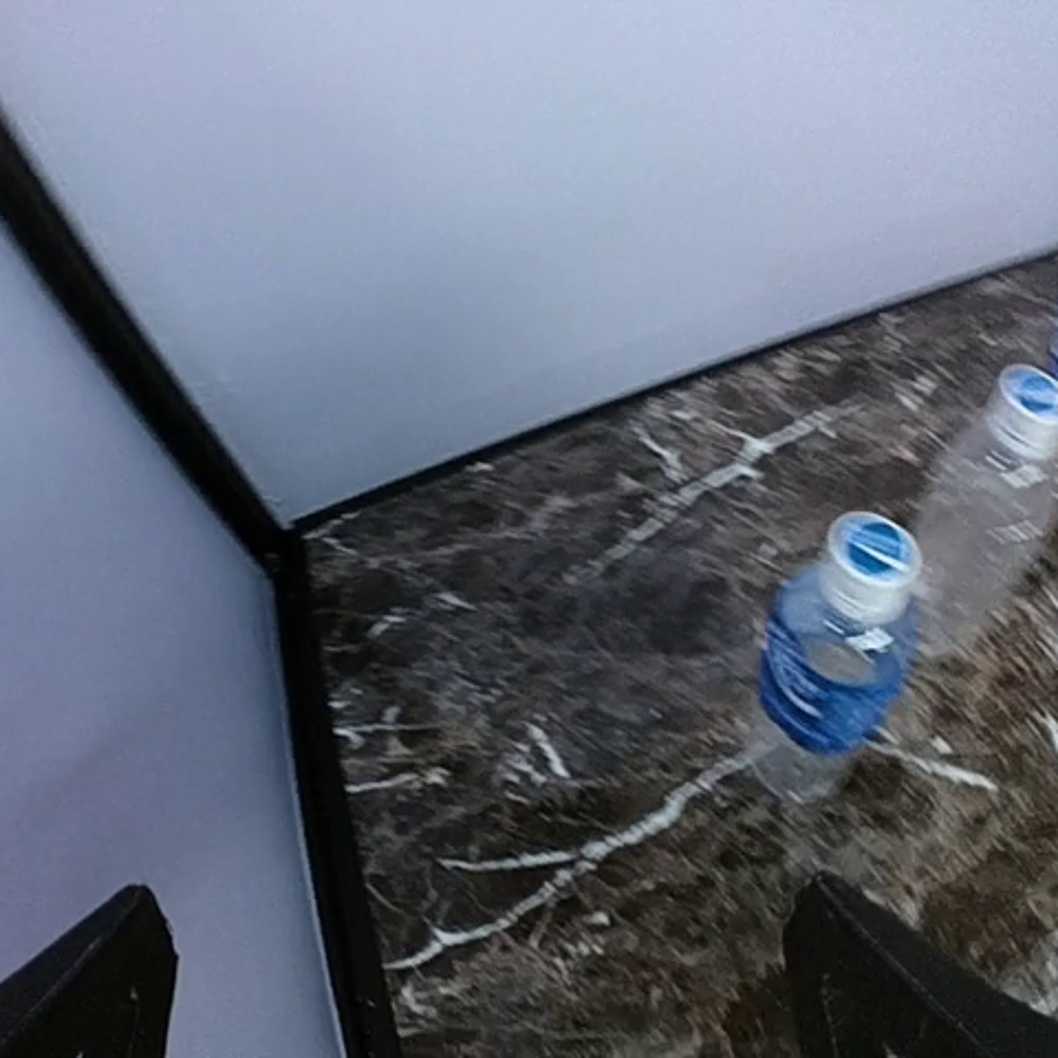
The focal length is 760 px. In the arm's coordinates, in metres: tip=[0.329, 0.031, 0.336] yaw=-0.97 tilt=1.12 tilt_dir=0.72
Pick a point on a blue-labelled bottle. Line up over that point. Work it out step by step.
Blue-labelled bottle: at (843, 638)
Where the gripper would land: (634, 1010)
Offset right in the picture ≈ 0.101 m
Offset up in the picture ≈ 0.110 m
Picture right, in the arm's axes = (cos(yaw), sin(yaw)) = (cos(-0.97), sin(-0.97)) = (0.565, -0.825)
Picture up, in the arm's axes = (-sin(yaw), cos(yaw)) = (0.825, 0.565)
Move = offset right × picture right + offset up × picture up = 0.101 × (0.565, -0.825) + 0.110 × (0.825, 0.565) = (0.148, -0.021) m
New position = tip + move = (0.329, 0.031) + (0.148, -0.021) = (0.477, 0.010) m
Length of the move = √(0.148² + (-0.021)²) = 0.149 m
Lined up before the move (within 0.02 m)? 0.149 ≥ 0.02, so no
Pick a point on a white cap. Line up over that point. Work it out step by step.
White cap: at (871, 563)
Where the gripper would land: (634, 1010)
Offset right in the picture ≈ 0.109 m
Offset up in the picture ≈ 0.119 m
Picture right, in the arm's axes = (cos(yaw), sin(yaw)) = (cos(-0.97), sin(-0.97)) = (0.565, -0.825)
Picture up, in the arm's axes = (-sin(yaw), cos(yaw)) = (0.825, 0.565)
Move = offset right × picture right + offset up × picture up = 0.109 × (0.565, -0.825) + 0.119 × (0.825, 0.565) = (0.160, -0.023) m
New position = tip + move = (0.329, 0.031) + (0.160, -0.023) = (0.489, 0.008) m
Length of the move = √(0.160² + (-0.023)²) = 0.162 m
Lined up before the move (within 0.02 m)? 0.162 ≥ 0.02, so no
